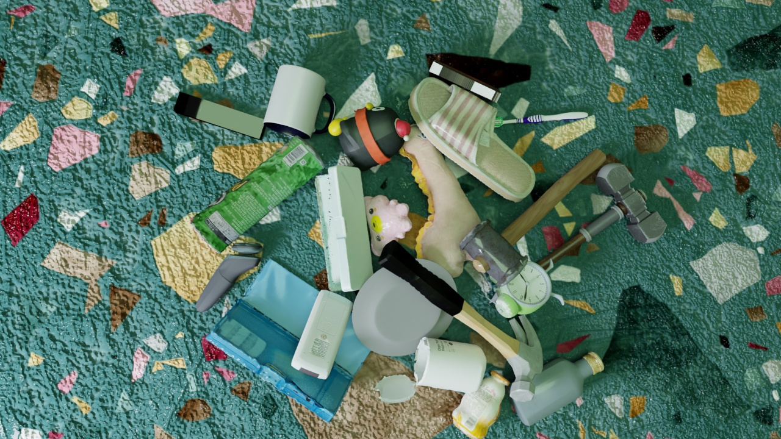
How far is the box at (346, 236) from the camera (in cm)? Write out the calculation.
Edge pixels: (336, 166), (352, 291)
Physical size ≈ 20.5 cm
Apparent size = √((352 − 336)² + (291 − 166)²) = 126 px
Focal length ≈ 560 px
Depth = focal length × physical size / apparent size = 560 × 20.5 / 126 = 91.1 cm
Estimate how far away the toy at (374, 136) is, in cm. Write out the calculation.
Edge pixels: (353, 164), (409, 123)
Physical size ≈ 11.2 cm
Apparent size = √((409 − 353)² + (164 − 123)²) = 69 px
Depth = focal length × physical size / apparent size = 560 × 11.2 / 69 = 90.9 cm
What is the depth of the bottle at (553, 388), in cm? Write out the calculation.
Edge pixels: (515, 409), (602, 360)
Physical size ≈ 16.6 cm
Apparent size = √((602 − 515)² + (409 − 360)²) = 100 px
Depth = focal length × physical size / apparent size = 560 × 16.6 / 100 = 93.0 cm
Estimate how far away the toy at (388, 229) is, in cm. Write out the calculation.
Edge pixels: (379, 195), (379, 256)
Physical size ≈ 9.9 cm
Apparent size = 256 − 195 = 61 px
Depth = focal length × physical size / apparent size = 560 × 9.9 / 61 = 90.9 cm
